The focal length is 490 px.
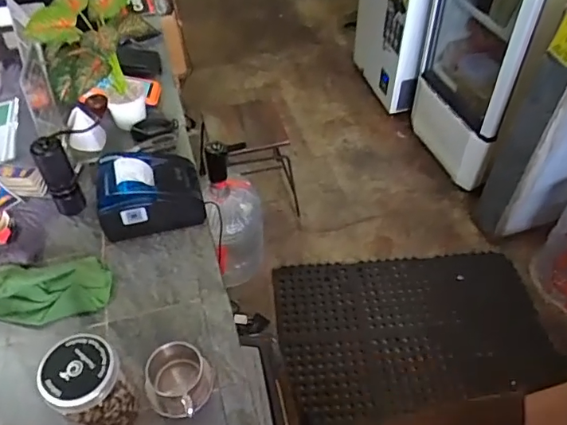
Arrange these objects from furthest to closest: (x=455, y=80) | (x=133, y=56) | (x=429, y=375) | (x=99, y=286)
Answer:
(x=455, y=80) → (x=429, y=375) → (x=133, y=56) → (x=99, y=286)

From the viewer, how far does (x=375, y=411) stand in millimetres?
1672

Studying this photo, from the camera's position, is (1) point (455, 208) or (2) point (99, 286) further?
(1) point (455, 208)

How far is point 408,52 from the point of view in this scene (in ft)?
8.78

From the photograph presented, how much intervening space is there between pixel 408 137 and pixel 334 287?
1135 millimetres

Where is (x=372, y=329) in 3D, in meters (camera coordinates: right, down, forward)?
(0.333, 0.439, 1.864)

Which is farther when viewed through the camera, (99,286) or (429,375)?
(429,375)

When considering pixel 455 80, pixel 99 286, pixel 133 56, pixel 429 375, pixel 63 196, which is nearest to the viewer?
pixel 99 286

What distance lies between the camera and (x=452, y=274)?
2032 mm

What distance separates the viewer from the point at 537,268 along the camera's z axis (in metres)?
2.07

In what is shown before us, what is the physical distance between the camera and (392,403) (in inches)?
66.93

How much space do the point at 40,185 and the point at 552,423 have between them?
884 mm

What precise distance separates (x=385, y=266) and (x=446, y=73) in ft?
3.22

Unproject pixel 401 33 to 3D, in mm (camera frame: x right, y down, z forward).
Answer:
(597, -910, 2519)

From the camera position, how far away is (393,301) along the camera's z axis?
1.96 m

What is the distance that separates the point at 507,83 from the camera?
6.441ft

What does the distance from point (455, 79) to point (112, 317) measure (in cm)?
205.5

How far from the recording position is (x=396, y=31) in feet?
8.33

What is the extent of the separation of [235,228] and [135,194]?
896 millimetres

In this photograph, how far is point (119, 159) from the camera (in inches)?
32.92

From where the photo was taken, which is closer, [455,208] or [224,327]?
[224,327]

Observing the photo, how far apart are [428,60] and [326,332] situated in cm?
152.5

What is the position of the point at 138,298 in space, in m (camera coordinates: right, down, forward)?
(-0.234, 0.139, 0.776)
